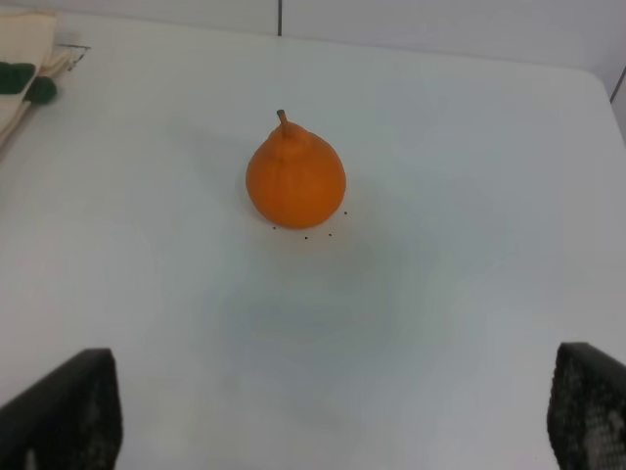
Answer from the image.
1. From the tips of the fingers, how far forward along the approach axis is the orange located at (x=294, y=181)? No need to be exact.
34 cm in the pointing direction.
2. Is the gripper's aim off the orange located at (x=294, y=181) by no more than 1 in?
No
